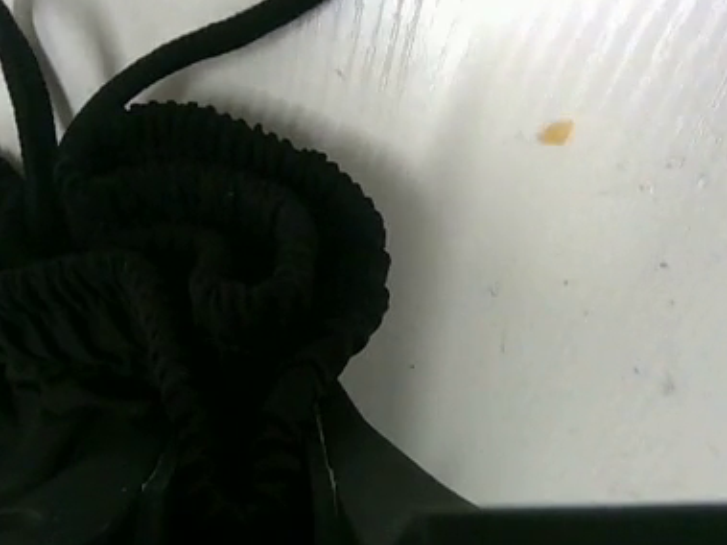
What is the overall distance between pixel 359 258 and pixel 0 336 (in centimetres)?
6.9

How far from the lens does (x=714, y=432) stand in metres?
0.14

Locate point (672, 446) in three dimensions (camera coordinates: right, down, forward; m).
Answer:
(0.057, 0.032, 0.146)

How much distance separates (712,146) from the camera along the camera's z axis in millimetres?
123

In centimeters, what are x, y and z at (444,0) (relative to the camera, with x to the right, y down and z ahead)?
(1.3, -4.4, 12.5)

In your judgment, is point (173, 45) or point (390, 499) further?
point (173, 45)

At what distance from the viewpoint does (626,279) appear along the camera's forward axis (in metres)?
0.14

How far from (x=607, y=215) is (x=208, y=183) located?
69 millimetres

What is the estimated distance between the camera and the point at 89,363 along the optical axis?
138 millimetres

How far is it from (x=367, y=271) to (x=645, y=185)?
0.05m

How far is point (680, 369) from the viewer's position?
13.9cm

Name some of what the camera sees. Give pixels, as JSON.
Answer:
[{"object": "trousers", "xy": [54, 260]}]

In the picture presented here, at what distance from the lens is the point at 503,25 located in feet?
0.41

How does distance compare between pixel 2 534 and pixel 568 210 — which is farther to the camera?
pixel 568 210

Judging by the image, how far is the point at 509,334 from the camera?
14.7 centimetres

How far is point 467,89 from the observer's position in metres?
0.13

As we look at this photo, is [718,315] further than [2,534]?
Yes

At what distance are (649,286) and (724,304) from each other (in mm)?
12
